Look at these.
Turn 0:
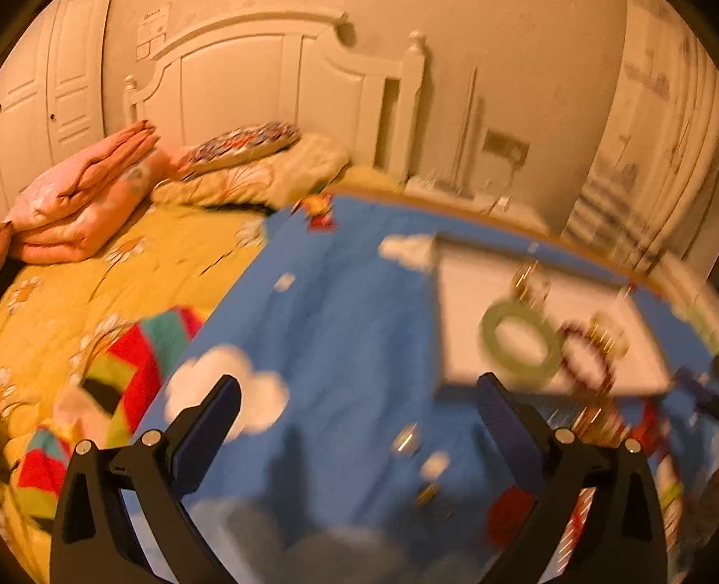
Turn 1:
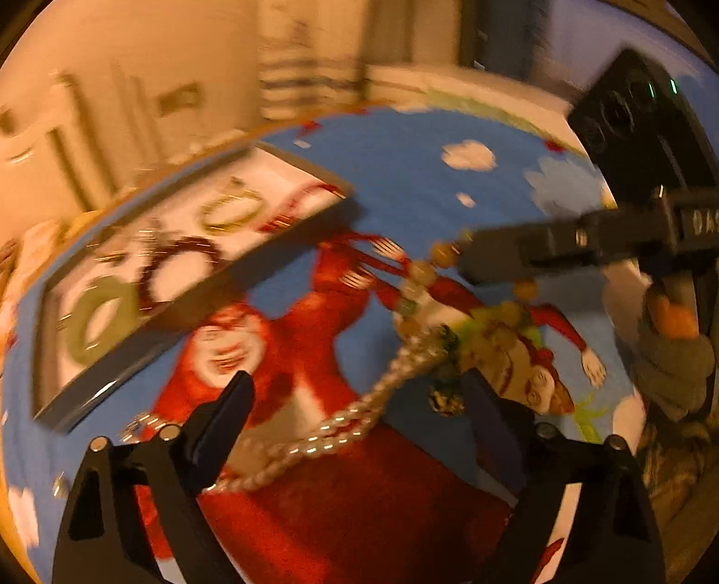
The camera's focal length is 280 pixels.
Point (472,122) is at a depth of 14.7 inches.
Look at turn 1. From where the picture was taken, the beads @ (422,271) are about 4.0 inches away.
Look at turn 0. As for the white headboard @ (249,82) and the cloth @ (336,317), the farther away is the white headboard.
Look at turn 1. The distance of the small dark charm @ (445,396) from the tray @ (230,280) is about 5.3 inches.
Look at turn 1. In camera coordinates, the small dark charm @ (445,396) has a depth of 4.9 inches.
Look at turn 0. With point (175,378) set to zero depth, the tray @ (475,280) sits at 4.6 inches.
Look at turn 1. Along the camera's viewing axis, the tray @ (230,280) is 6.2 inches out.
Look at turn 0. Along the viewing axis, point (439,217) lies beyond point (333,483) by 9.4 inches.
